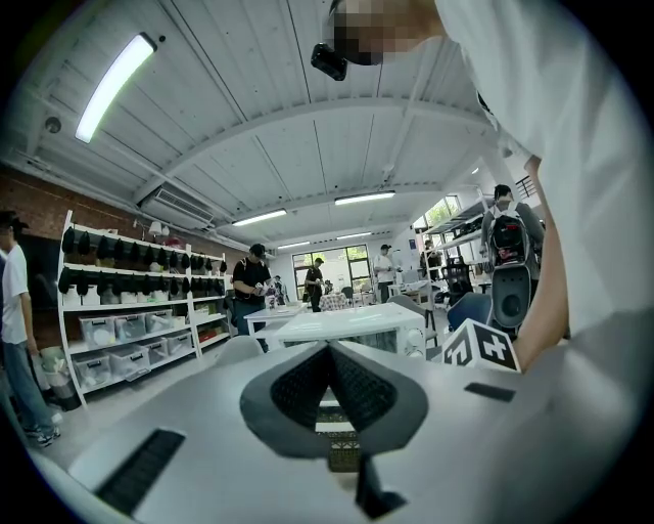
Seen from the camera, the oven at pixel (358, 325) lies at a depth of 0.41 m.
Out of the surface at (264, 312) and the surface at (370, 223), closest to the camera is the surface at (264, 312).
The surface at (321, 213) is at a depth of 4.07 m.
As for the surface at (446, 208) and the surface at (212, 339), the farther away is the surface at (446, 208).
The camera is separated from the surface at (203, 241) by 3.42 m.
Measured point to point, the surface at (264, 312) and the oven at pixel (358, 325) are 1.72 m apart.
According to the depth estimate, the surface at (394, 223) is 4.77 m from the camera.
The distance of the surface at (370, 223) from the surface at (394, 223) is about 0.84 m.
